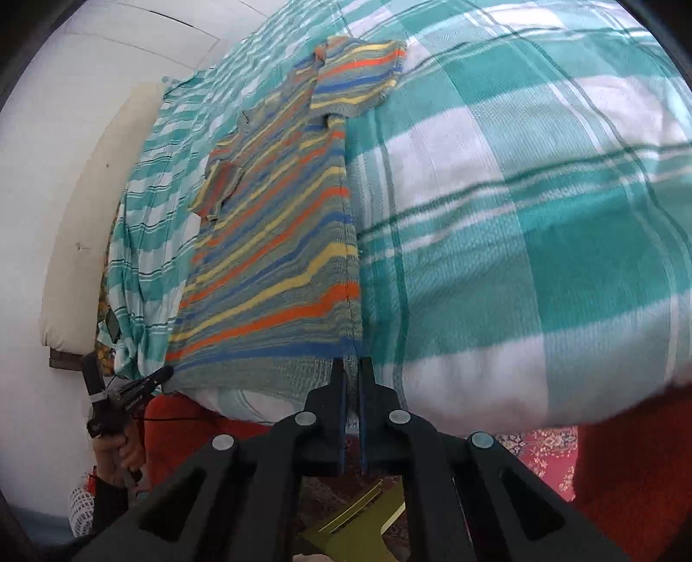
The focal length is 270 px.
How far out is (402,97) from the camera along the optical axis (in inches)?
7.47

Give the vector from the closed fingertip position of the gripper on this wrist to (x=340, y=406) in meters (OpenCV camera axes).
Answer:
(-0.005, 0.003, -0.039)

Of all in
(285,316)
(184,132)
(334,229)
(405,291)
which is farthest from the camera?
(184,132)

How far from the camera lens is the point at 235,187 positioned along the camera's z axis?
38.2 centimetres

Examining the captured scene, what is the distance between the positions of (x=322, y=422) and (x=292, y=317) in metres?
0.13

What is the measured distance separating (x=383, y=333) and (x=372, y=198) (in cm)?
10.2

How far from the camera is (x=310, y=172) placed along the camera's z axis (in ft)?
0.79

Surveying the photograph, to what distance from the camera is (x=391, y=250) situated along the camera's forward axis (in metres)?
0.17

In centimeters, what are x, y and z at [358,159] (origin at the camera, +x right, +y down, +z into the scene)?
(0.7, -12.0, 21.0)

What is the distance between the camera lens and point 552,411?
9.6 centimetres

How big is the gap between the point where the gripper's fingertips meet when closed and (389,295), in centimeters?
5.5

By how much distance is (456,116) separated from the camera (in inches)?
6.07

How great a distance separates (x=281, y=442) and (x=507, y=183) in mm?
169

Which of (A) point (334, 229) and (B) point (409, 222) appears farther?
(A) point (334, 229)

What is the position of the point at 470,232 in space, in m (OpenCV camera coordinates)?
(0.068, -0.036, 0.137)

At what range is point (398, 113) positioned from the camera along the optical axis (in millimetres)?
190

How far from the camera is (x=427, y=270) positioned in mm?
149

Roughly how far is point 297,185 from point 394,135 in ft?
0.37

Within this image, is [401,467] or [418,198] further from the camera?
[418,198]

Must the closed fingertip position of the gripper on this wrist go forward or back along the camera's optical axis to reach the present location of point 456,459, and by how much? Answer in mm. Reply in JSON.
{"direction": "back", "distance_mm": 64}

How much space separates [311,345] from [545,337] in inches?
5.78

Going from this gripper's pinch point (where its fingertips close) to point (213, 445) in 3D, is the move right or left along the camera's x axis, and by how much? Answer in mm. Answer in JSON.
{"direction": "left", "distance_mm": 42}

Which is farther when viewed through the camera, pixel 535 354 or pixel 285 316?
pixel 285 316

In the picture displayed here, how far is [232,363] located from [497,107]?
336 mm

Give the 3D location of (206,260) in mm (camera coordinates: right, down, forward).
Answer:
(-228, -57, 375)

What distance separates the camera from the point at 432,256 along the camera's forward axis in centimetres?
14.9

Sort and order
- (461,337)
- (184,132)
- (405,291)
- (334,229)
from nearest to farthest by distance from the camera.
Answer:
(461,337) → (405,291) → (334,229) → (184,132)
